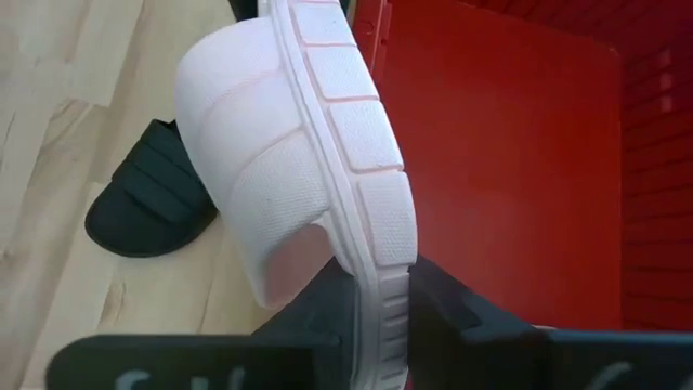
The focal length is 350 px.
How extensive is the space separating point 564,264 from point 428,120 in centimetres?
25.1

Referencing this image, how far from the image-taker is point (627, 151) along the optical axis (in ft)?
1.55

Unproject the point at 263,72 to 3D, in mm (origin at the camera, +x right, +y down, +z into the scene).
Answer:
(-23, -36, 100)

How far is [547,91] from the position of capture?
481 millimetres

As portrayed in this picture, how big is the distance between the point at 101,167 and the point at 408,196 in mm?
364

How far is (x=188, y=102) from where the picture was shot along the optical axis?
10.9 cm

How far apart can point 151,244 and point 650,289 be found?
0.55 metres

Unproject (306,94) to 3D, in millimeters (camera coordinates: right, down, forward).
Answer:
(-10, -28, 95)

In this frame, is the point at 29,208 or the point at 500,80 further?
the point at 500,80

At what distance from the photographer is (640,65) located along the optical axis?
478mm

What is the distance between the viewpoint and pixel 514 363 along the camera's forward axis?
0.143ft

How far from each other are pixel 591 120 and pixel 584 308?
0.25 meters

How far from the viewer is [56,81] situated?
348 mm

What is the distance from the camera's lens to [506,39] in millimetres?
482

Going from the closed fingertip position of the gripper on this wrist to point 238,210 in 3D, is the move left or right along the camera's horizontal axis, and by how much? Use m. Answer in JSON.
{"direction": "left", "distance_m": 0.041}

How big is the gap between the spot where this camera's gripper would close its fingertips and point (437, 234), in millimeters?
323

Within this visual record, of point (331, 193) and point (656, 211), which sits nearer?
point (331, 193)

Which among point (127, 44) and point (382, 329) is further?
point (127, 44)

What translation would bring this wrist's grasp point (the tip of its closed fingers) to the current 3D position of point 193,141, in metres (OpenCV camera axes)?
(-0.059, -0.036, 0.003)

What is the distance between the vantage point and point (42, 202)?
33.0cm

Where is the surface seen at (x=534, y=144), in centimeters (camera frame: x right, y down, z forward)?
(25.3, -7.0, 46.4)

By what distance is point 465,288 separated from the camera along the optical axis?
7.6cm

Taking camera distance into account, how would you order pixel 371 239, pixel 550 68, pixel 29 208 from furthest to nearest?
pixel 550 68, pixel 29 208, pixel 371 239

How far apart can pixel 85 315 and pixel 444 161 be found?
411 mm

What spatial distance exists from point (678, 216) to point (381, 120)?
482mm

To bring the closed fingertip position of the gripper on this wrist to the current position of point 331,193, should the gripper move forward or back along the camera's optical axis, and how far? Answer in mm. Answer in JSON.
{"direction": "back", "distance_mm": 20}

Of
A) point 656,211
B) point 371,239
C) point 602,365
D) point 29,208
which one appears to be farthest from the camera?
point 656,211
